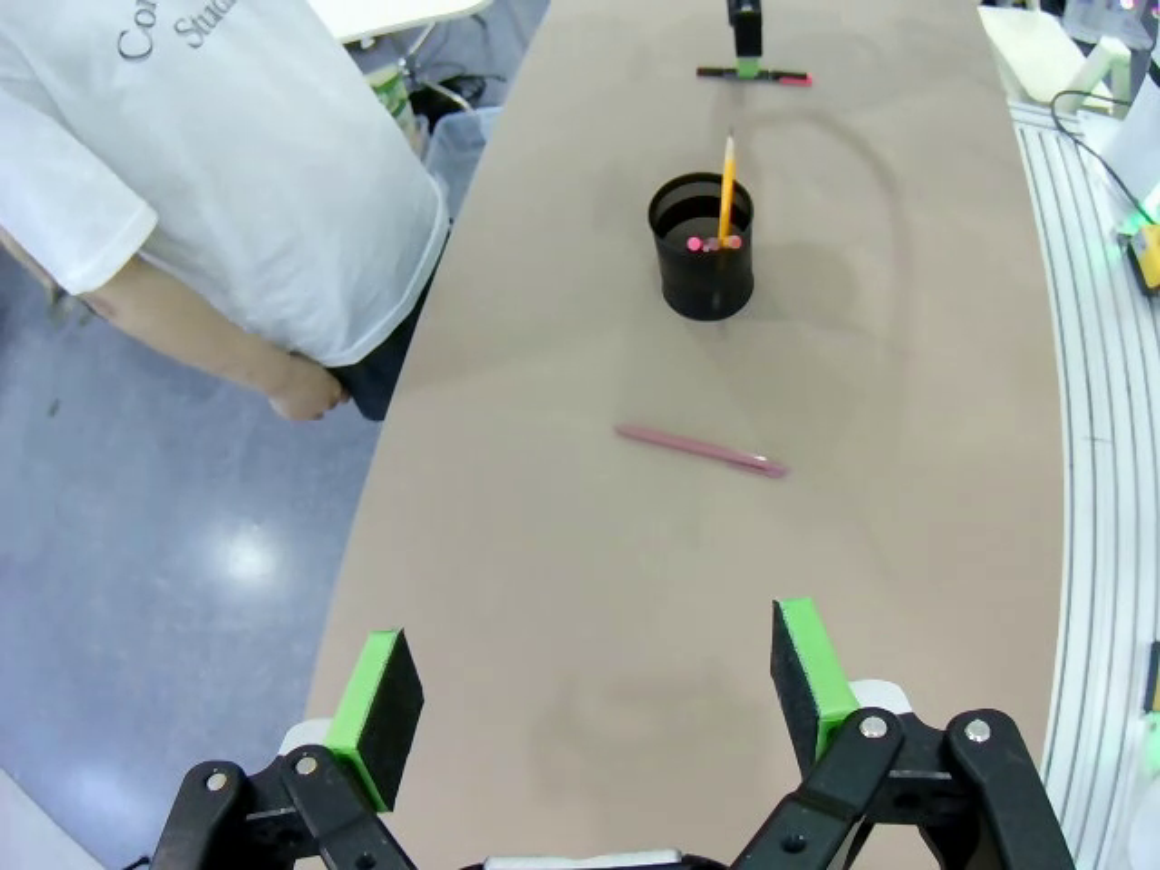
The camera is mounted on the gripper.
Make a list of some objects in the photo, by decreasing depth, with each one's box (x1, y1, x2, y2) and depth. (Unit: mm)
- plastic storage bin: [426, 107, 500, 219], 1949 mm
- white plastic chair: [979, 0, 1131, 116], 826 mm
- black pen holder: [647, 172, 754, 321], 525 mm
- pink pen: [614, 424, 788, 478], 504 mm

